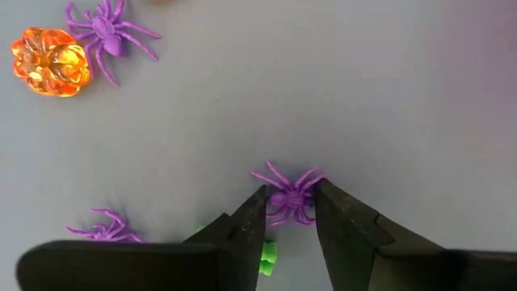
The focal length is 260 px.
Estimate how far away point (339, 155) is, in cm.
10.3
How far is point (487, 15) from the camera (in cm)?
9.2
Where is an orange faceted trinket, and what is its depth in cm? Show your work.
Location: (51, 61)
Opposite edges: (50, 29), (50, 94)
Apparent size = 94 − 29 = 65 px
Actual size ≈ 2.2 cm
Distance from the camera = focal length × actual size / apparent size = 260 × 2.2 / 65 = 8.8 cm
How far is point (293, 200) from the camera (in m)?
0.107
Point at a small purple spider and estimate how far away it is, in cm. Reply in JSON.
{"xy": [292, 199], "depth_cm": 10.7}
